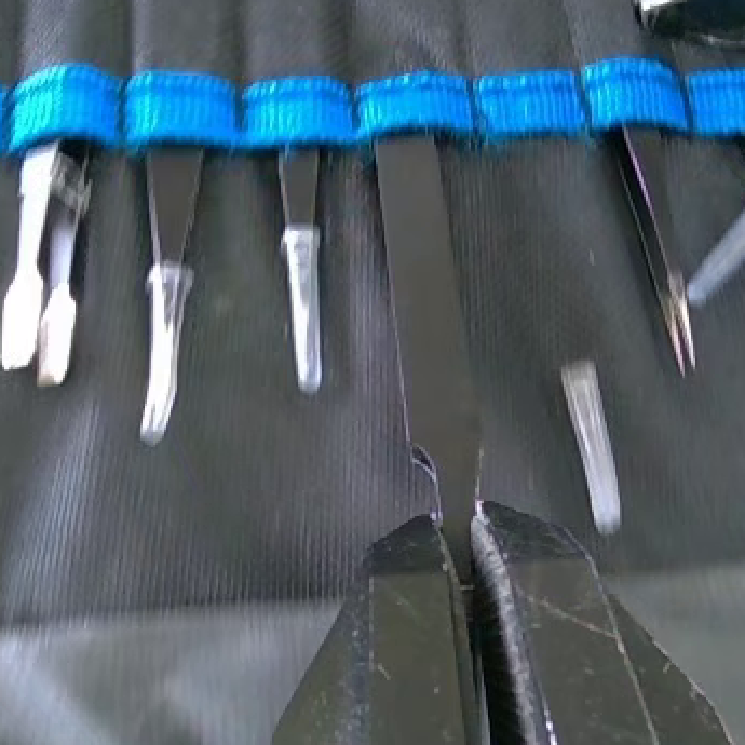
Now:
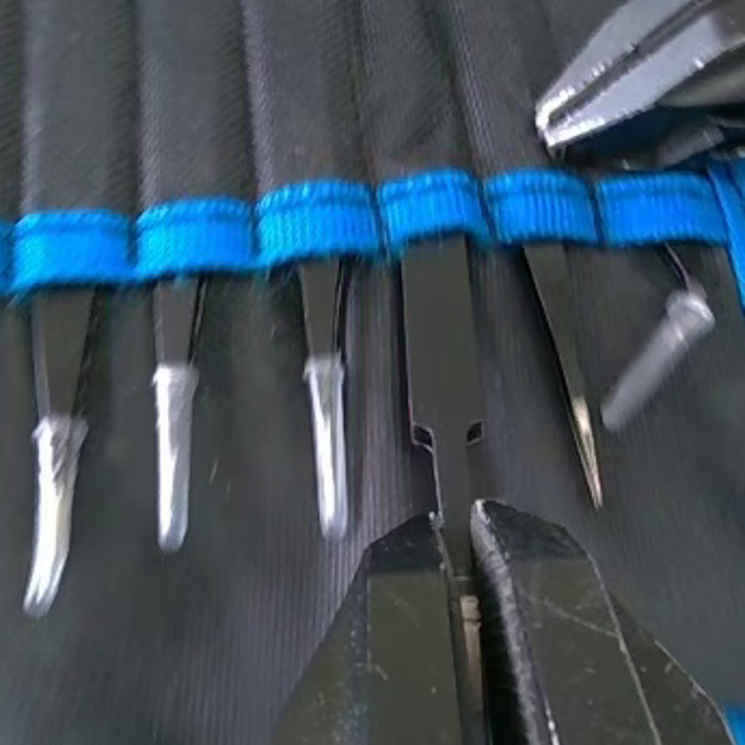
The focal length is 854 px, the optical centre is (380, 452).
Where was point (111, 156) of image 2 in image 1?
[217, 25]
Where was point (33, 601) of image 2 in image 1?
[148, 431]
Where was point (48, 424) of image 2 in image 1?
[160, 271]
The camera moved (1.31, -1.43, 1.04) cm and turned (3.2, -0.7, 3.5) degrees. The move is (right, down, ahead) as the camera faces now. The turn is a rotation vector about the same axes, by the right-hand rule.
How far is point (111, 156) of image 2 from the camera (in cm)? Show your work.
Match in image 1: (217, 25)
Lens distortion: small
Without the rotation = (217, 25) rotated by (-3.2, 0.7, -3.5) degrees = (208, 94)
Shift in x = 208 − 111 = 97 px
Pixels from centre = 208 − 380 = -172 px
Depth = (focal length × move right − pixels from centre × move ahead) ÷ shift = (854 × 1.31 − (-172) × 1.04) ÷ 97 = (1118.74 − (-178.88)) ÷ 97 = 1297.62 ÷ 97 = 13.4 cm
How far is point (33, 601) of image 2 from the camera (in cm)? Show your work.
Match in image 1: (148, 431)
Lens distortion: small
Without the rotation = (148, 431) rotated by (-3.2, 0.7, -3.5) degrees = (160, 493)
Shift in x = 160 − 33 = 127 px
Pixels from centre = 160 − 380 = -220 px
Depth = (focal length × move right − pixels from centre × move ahead) ÷ shift = (854 × 1.31 − (-220) × 1.04) ÷ 127 = (1118.74 − (-228.8)) ÷ 127 = 1347.54 ÷ 127 = 10.6 cm
